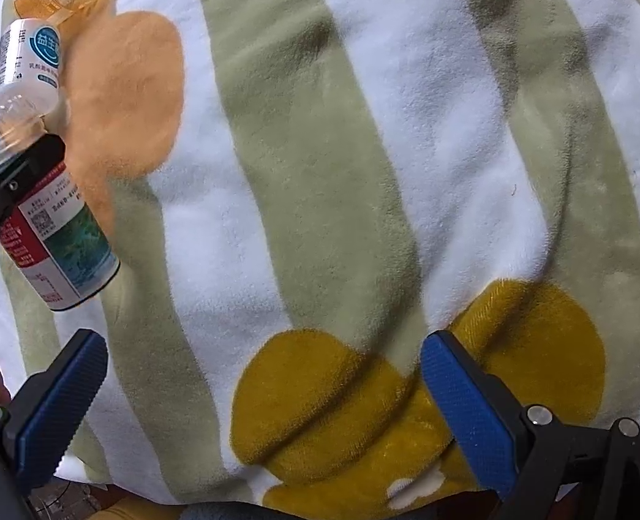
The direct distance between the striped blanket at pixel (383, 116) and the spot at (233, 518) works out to thirty-five centimetres.
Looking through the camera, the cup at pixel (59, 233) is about sixteen centimetres away.
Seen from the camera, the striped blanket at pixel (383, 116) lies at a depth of sixteen centimetres.
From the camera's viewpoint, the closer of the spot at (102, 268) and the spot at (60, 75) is the spot at (102, 268).
